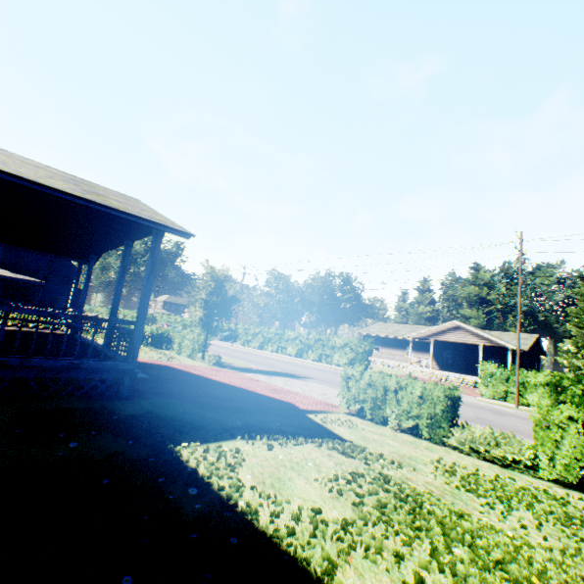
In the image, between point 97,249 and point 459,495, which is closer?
point 459,495

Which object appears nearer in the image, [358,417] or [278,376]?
[358,417]

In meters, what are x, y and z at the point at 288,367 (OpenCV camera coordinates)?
(-0.30, 6.37, 26.27)

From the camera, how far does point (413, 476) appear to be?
6047 mm

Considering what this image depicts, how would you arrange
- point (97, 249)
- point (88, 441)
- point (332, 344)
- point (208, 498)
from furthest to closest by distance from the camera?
point (332, 344) > point (97, 249) > point (88, 441) > point (208, 498)

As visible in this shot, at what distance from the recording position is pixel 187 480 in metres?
4.02

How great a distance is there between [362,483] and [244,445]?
2.03 m

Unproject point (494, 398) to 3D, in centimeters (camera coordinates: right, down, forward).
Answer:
(1563, 825, 2451)

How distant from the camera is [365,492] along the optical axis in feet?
14.1

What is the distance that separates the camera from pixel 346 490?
167 inches

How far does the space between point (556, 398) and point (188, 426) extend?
24926 millimetres

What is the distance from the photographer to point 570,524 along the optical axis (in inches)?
217

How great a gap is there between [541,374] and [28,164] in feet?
94.4

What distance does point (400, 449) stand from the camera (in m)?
8.39

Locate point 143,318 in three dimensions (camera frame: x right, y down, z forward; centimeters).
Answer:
(-370, 68, 780)

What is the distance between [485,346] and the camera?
36646mm

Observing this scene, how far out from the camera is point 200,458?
4.73 m

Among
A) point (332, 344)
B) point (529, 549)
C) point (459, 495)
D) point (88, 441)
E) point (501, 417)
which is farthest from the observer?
point (332, 344)

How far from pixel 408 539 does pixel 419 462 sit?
4723 millimetres

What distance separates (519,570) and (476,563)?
0.49 metres

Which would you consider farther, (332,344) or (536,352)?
(536,352)

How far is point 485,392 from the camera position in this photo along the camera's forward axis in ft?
77.6

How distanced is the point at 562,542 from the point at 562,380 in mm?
21047
